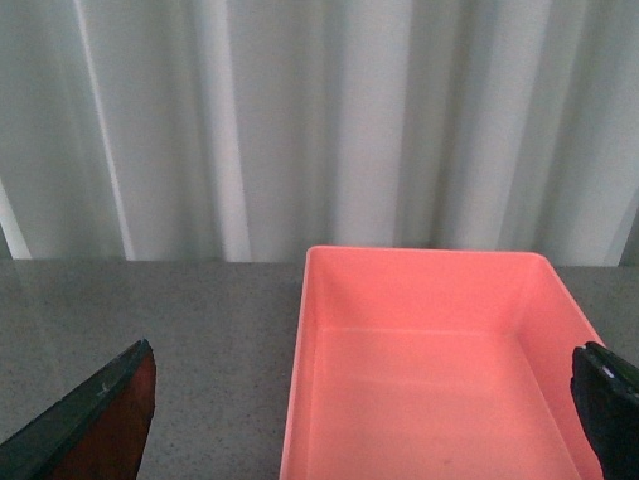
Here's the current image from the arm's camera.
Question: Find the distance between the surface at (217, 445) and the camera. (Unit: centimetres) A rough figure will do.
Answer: 43 centimetres

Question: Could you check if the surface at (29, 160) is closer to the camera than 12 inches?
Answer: no

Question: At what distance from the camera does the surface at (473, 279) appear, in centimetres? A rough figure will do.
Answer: 52 centimetres

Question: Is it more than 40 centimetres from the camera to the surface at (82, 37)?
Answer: yes

